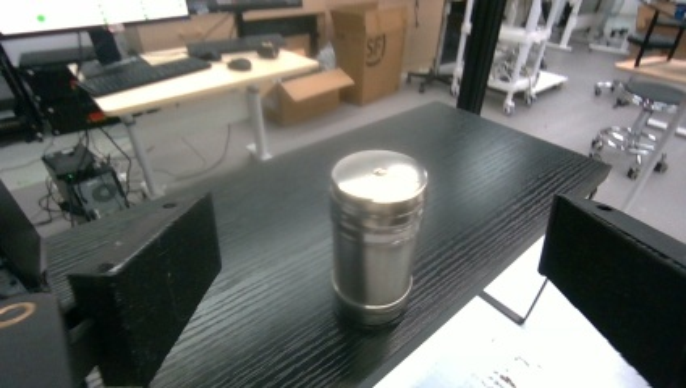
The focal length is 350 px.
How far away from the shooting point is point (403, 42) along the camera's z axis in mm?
2746

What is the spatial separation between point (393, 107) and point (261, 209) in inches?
102.86

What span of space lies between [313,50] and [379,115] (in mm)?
680

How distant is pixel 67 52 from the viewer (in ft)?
7.183

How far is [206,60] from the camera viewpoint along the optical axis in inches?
56.38

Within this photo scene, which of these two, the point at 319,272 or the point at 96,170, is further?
the point at 96,170

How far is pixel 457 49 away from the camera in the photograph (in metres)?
3.328

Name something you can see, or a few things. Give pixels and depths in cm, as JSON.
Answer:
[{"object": "metal can", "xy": [376, 238], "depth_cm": 14.4}, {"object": "black shelf", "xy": [500, 173], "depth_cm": 30.1}]

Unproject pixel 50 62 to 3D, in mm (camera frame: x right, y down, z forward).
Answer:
(-1706, -773, 2032)

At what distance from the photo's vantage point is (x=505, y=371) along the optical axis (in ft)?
1.241

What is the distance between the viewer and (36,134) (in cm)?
218.3

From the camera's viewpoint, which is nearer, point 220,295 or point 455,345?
point 220,295

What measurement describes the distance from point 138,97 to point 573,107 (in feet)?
9.779

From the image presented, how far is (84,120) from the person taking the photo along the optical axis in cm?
228.0

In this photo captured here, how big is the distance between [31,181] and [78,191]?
90.9cm

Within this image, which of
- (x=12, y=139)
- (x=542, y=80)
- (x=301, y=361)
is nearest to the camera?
(x=301, y=361)

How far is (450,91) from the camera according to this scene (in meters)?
3.031

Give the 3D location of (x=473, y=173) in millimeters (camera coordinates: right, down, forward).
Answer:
(111, -18, 300)
